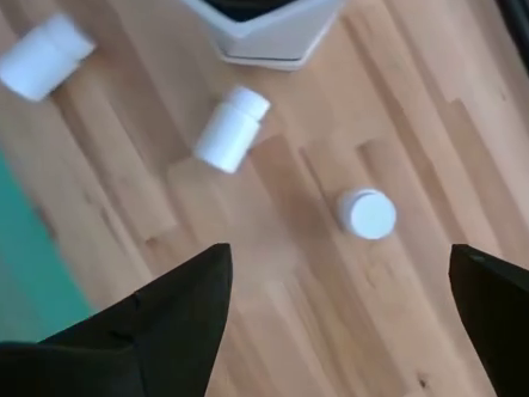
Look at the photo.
Q: How wide is the bottle seen at (x=233, y=127) from the gripper's point of view, in inches? Just the number.
A: 1.5
Q: Tell me how far into the scene the bottle seen at (x=233, y=127) sits, measured from the camera. [inches] Just the number.
A: 12.7
Q: how big is the bottle seen at (x=233, y=127) lengthwise
[inches] Just the number.
A: 2.8
